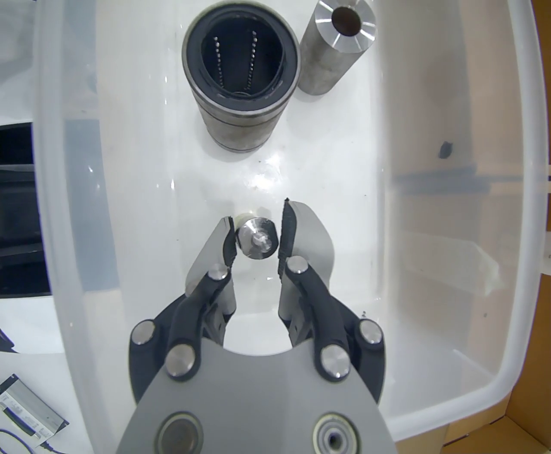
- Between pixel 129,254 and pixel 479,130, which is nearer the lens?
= pixel 479,130
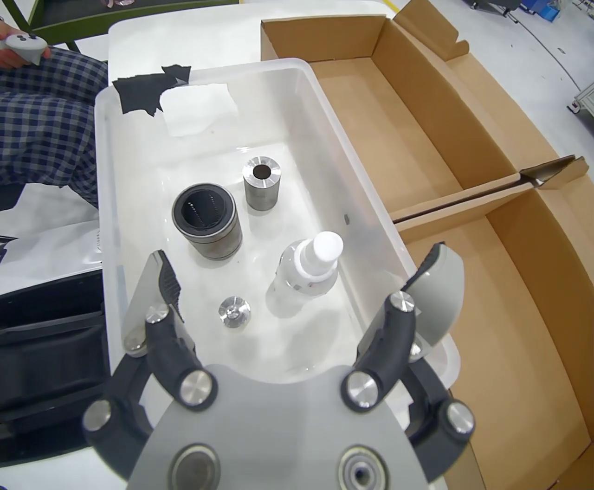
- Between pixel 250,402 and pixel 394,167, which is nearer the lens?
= pixel 250,402
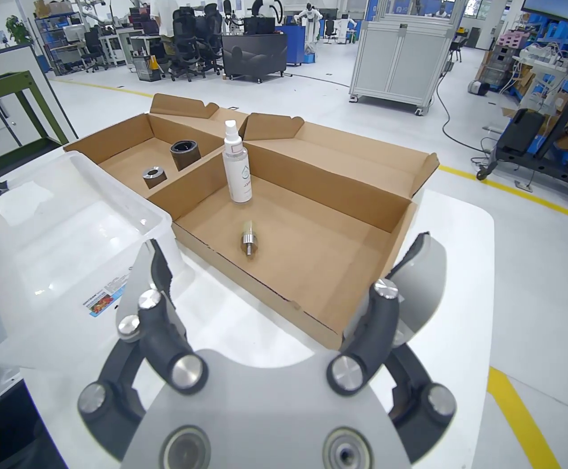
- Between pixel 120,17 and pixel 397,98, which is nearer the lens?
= pixel 397,98
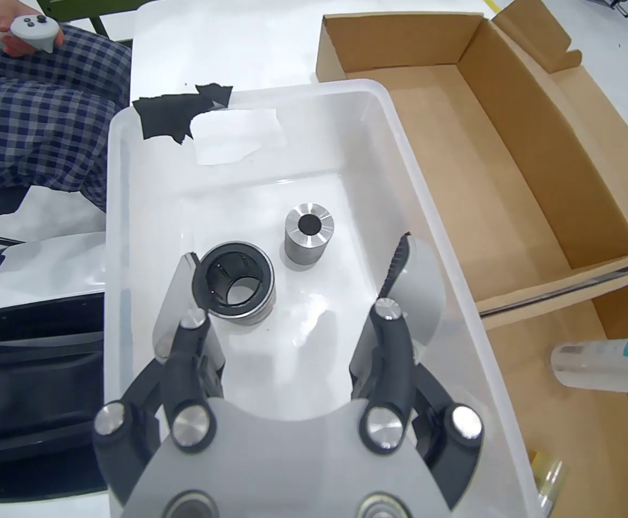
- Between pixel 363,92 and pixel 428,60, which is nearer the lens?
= pixel 363,92
